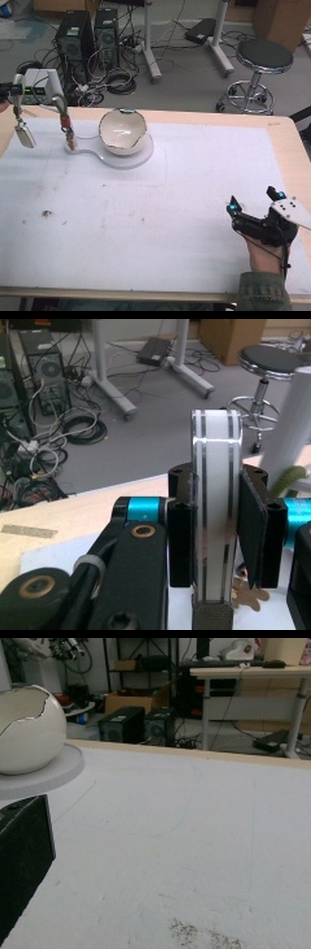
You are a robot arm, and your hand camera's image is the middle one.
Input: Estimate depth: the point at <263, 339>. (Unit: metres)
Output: 2.726 m
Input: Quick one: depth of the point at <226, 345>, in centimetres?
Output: 217.5 cm
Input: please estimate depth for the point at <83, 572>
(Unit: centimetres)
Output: 6.5 cm
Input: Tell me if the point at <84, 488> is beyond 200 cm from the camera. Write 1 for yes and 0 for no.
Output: 0
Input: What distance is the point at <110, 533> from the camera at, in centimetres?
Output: 8.1 cm
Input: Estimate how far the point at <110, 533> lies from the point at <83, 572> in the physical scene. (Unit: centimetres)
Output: 1.7 cm
